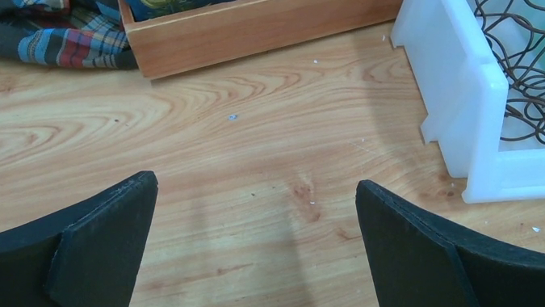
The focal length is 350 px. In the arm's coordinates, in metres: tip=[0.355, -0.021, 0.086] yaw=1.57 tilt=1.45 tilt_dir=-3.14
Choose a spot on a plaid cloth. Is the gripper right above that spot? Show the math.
Plaid cloth: at (13, 0)
Where the gripper would land: (264, 238)
Gap right in the picture ≈ -0.195 m
Gap up in the picture ≈ 0.170 m
Picture right, in the arm's axes = (cos(yaw), sin(yaw)) = (cos(1.57), sin(1.57)) = (0.001, 1.000)
Picture up, in the arm's axes = (-sin(yaw), cos(yaw)) = (-1.000, 0.001)
Move = gap right × picture right + gap up × picture up = -0.195 × (0.001, 1.000) + 0.170 × (-1.000, 0.001) = (-0.170, -0.195) m
Target = tip + move = (0.355, -0.021) + (-0.170, -0.195) = (0.185, -0.216) m
Distance to move = √((-0.170)² + (-0.195)²) = 0.259 m
Lined up (within 0.02 m)? 0.259 ≥ 0.02, so no
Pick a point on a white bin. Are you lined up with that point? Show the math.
White bin: at (519, 170)
Where the gripper would land: (264, 238)
Gap right in the picture ≈ 0.138 m
Gap up in the picture ≈ 0.024 m
Picture right, in the arm's axes = (cos(yaw), sin(yaw)) = (cos(1.57), sin(1.57)) = (0.001, 1.000)
Picture up, in the arm's axes = (-sin(yaw), cos(yaw)) = (-1.000, 0.001)
Move = gap right × picture right + gap up × picture up = 0.138 × (0.001, 1.000) + 0.024 × (-1.000, 0.001) = (-0.024, 0.138) m
Target = tip + move = (0.355, -0.021) + (-0.024, 0.138) = (0.331, 0.117) m
Distance to move = √((-0.024)² + 0.138²) = 0.140 m
Lined up (within 0.02 m)? 0.140 ≥ 0.02, so no
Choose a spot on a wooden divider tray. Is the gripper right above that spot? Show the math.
Wooden divider tray: at (182, 42)
Where the gripper would land: (264, 238)
Gap right in the picture ≈ -0.055 m
Gap up in the picture ≈ 0.121 m
Picture right, in the arm's axes = (cos(yaw), sin(yaw)) = (cos(1.57), sin(1.57)) = (0.001, 1.000)
Picture up, in the arm's axes = (-sin(yaw), cos(yaw)) = (-1.000, 0.001)
Move = gap right × picture right + gap up × picture up = -0.055 × (0.001, 1.000) + 0.121 × (-1.000, 0.001) = (-0.121, -0.055) m
Target = tip + move = (0.355, -0.021) + (-0.121, -0.055) = (0.234, -0.076) m
Distance to move = √((-0.121)² + (-0.055)²) = 0.133 m
Lined up (within 0.02 m)? 0.133 ≥ 0.02, so no
